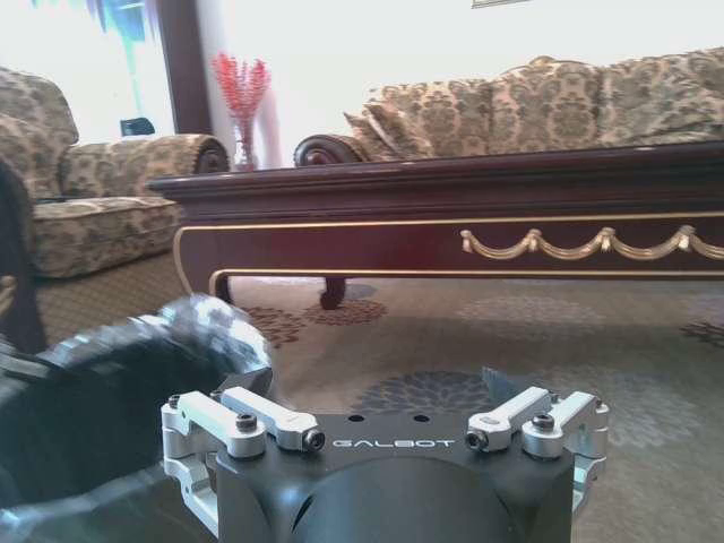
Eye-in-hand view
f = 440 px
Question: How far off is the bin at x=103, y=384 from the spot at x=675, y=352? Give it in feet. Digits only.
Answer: 4.1

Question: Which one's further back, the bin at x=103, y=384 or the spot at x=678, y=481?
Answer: spot at x=678, y=481

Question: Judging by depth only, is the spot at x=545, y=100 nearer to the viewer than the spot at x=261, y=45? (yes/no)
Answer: yes

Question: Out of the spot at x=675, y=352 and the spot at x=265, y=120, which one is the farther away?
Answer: spot at x=265, y=120

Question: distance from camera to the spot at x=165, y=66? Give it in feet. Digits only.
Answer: 8.7

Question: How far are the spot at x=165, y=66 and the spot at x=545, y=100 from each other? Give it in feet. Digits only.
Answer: 7.2

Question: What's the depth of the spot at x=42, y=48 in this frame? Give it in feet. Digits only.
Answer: 9.8

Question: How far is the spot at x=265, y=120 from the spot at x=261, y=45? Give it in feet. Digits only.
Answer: 1.5

